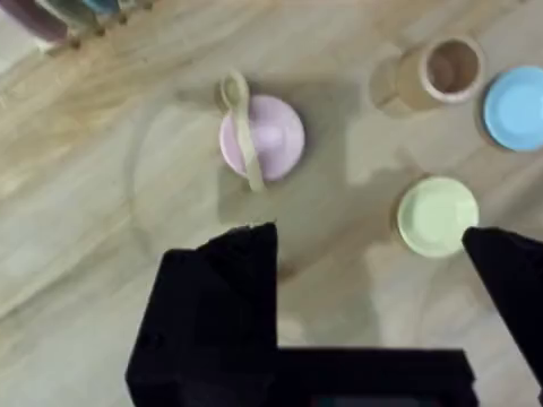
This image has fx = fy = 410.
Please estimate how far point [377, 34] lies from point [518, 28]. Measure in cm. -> 13.6 cm
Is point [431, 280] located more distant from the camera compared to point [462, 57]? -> yes
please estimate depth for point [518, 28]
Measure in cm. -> 39.2 cm
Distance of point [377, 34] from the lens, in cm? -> 39.0 cm
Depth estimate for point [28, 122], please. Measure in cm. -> 39.3 cm
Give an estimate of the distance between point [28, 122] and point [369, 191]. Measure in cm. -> 33.2 cm
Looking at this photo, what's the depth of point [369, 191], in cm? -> 40.7 cm
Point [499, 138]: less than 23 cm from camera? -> no
